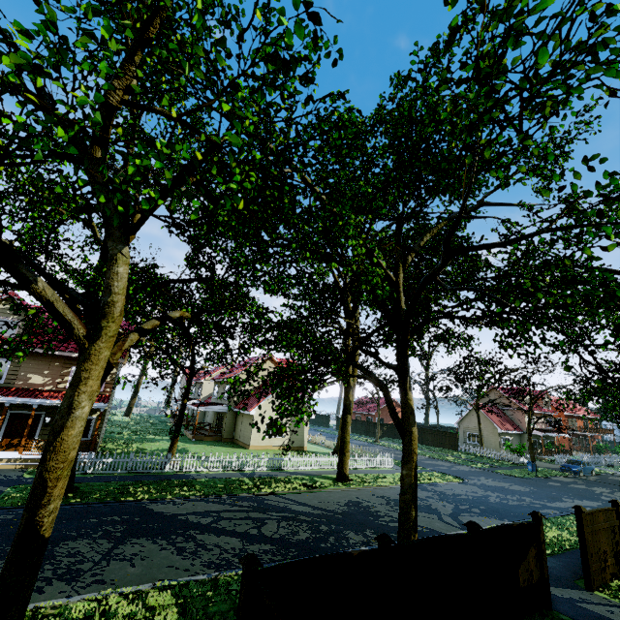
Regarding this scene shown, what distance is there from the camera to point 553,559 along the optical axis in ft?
37.1

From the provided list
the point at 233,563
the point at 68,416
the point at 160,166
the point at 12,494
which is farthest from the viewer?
the point at 12,494

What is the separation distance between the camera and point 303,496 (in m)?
16.6

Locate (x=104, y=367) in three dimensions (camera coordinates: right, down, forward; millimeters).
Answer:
(-4371, 1224, 6582)

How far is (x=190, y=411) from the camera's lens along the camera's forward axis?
50.1 metres

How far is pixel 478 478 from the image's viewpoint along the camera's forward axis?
25984 mm

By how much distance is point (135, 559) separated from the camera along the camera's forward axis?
9039mm

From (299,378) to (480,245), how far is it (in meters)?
7.22

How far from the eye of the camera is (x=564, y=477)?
3070cm

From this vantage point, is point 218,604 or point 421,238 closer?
point 218,604

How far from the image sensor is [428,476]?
24375 mm

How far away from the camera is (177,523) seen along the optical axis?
11727 millimetres

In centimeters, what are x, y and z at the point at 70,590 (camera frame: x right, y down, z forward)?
(-578, 676, 747)

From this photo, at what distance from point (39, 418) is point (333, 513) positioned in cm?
1822

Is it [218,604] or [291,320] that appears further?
[291,320]

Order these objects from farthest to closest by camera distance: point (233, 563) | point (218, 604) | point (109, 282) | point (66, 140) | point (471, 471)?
point (471, 471) → point (233, 563) → point (218, 604) → point (109, 282) → point (66, 140)

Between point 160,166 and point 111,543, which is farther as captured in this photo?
point 111,543

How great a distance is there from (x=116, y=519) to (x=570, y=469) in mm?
40520

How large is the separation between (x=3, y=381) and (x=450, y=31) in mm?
25630

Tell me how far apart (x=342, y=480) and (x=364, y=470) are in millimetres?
4883

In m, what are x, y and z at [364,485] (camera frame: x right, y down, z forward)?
(3.51, 11.26, 19.86)

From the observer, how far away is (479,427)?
41.1m

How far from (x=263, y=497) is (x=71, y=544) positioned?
8335 millimetres
